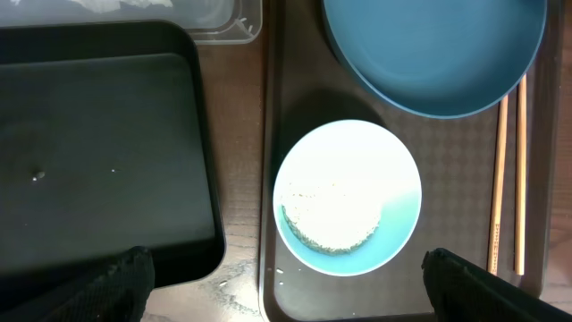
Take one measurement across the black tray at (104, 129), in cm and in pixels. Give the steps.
Real span: about 17.3 cm
Opposite edges: (98, 24), (111, 254)
Span in pixels = sqrt((111 - 98)^2 + (254 - 24)^2) = 230 px
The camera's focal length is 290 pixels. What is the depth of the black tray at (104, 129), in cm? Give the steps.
Distance from the camera = focal length * real span / span in pixels = 290 * 17.3 / 230 = 21.8 cm
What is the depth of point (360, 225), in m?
0.26
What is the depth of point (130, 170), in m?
0.23
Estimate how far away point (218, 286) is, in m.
0.25
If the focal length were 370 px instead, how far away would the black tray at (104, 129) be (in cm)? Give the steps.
Distance from the camera = focal length * real span / span in pixels = 370 * 17.3 / 230 = 27.8 cm
